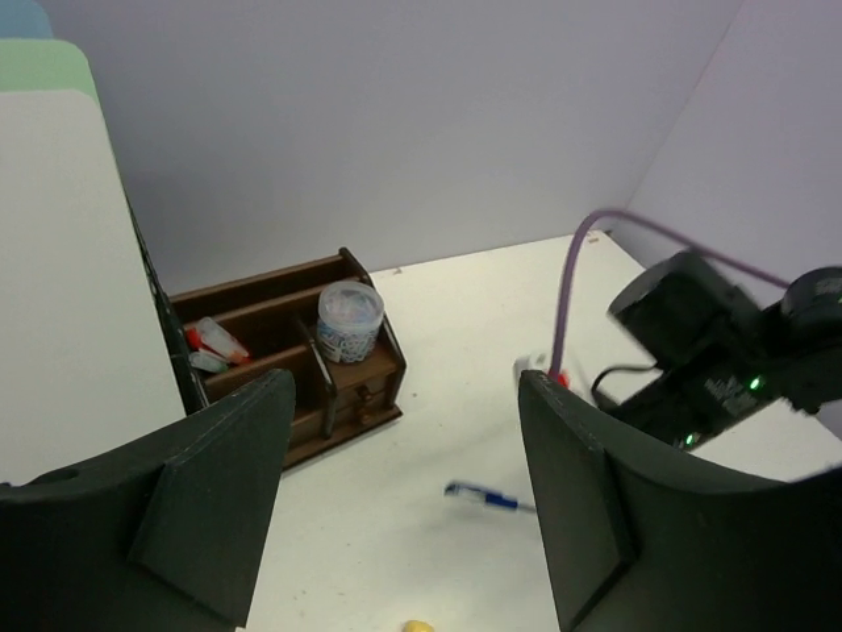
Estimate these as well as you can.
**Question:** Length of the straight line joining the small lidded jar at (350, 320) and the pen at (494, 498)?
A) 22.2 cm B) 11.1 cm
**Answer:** A) 22.2 cm

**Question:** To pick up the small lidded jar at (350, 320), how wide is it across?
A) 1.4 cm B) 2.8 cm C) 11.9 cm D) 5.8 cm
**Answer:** D) 5.8 cm

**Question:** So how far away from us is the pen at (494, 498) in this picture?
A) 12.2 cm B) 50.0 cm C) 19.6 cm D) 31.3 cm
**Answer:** B) 50.0 cm

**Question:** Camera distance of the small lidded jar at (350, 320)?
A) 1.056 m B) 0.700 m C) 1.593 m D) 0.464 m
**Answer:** D) 0.464 m

